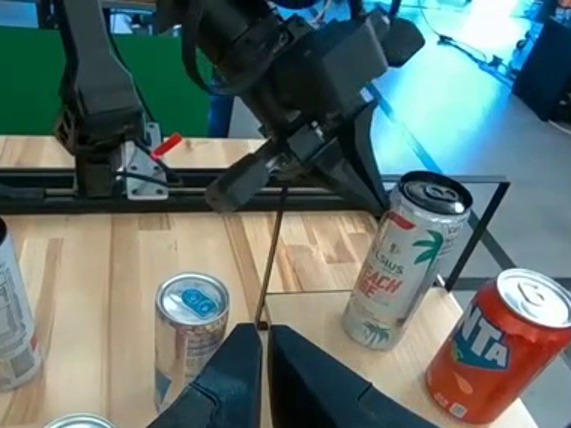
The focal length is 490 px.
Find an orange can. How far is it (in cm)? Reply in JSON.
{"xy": [511, 332], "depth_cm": 32.3}
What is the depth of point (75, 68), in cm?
49.3
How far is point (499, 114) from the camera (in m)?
3.07
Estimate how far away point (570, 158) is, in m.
2.72
